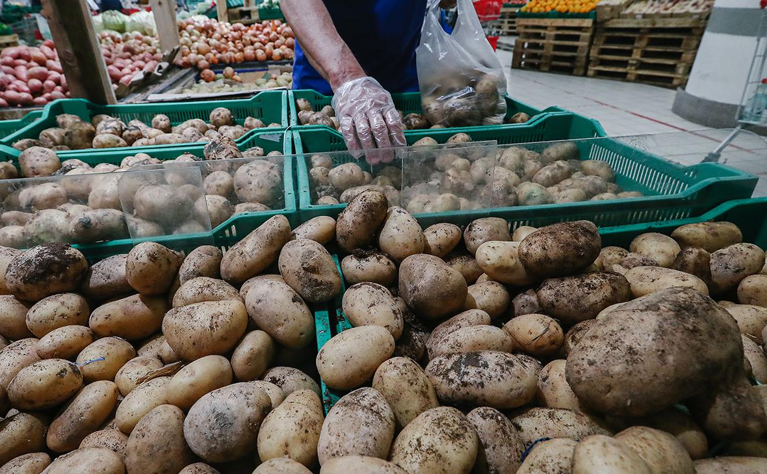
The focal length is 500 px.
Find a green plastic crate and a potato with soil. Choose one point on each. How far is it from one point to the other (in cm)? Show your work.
Green plastic crate: at (500, 135), depth ≈ 74.3 cm
Potato with soil: at (656, 347), depth ≈ 32.7 cm
Gap in the image plane ≈ 22.1 cm
Depth gap = 74.3 − 32.7 = 41.6 cm
Total distance = √(gap in the image plane² + depth gap²) = √(22.1² + 41.6²) = 47.1 cm
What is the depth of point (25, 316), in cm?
44.3
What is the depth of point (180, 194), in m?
0.507
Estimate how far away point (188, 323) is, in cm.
39.8
